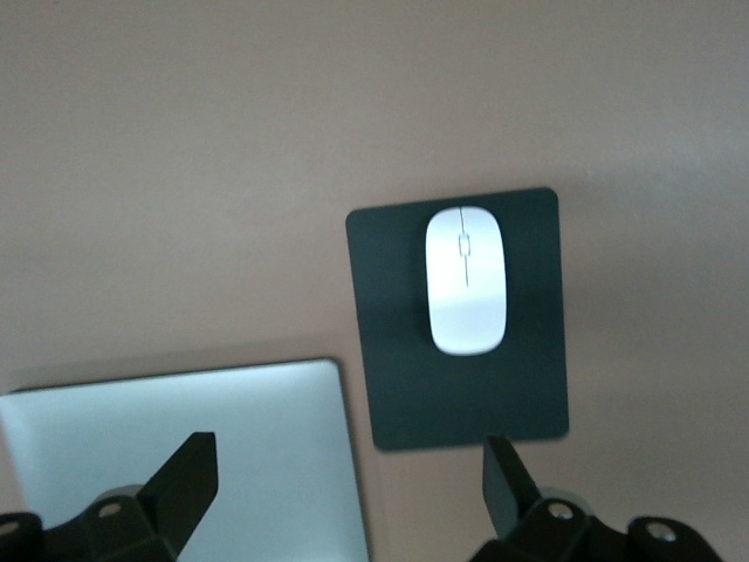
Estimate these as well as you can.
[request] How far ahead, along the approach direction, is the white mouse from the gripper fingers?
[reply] 18.1 cm forward.
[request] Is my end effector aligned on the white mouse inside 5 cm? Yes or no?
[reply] No
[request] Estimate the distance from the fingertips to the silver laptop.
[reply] Approximately 34.7 cm.
